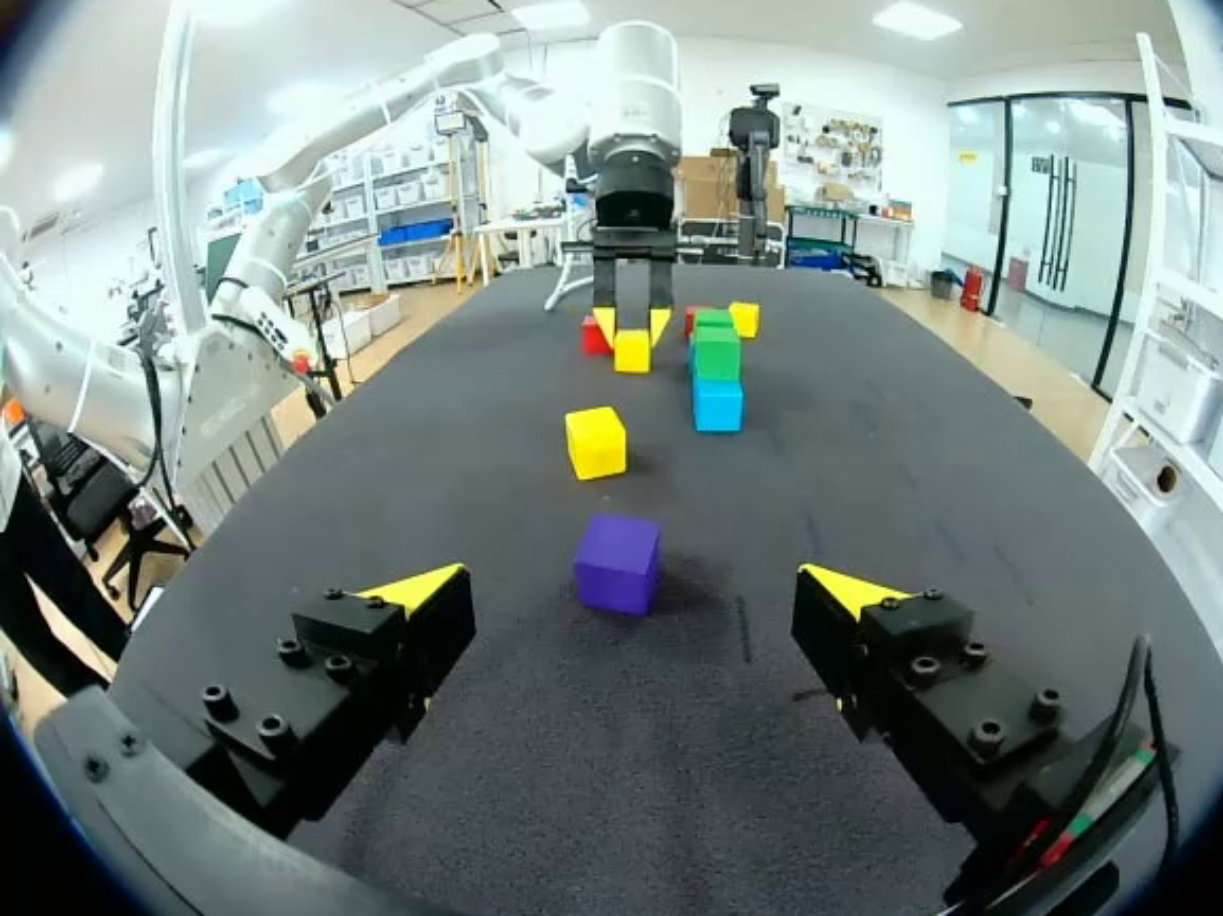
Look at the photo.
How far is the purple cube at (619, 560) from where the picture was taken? 17 cm
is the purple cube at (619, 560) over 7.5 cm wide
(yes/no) no
